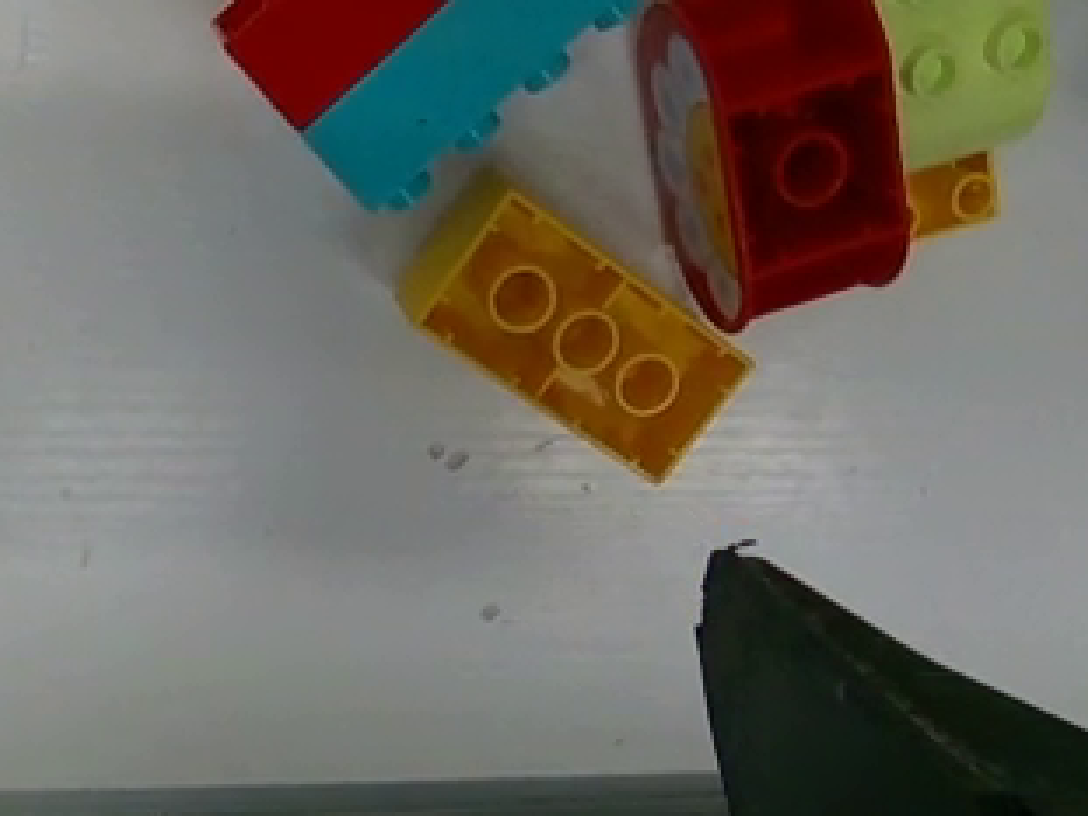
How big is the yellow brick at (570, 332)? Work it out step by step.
True size: about 6.6 cm
Opposite edges: (435, 235), (702, 427)
Size in the image = sqrt((702 - 435)^2 + (427 - 235)^2) = 329 px
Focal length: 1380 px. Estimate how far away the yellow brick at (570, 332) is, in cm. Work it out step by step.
Depth = focal length * true size / size in the image = 1380 * 6.6 / 329 = 27.7 cm
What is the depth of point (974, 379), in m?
0.308
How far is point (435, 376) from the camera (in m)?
0.285
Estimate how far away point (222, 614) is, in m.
0.298
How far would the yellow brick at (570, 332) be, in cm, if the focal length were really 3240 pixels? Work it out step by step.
Depth = focal length * true size / size in the image = 3240 * 6.6 / 329 = 65.0 cm
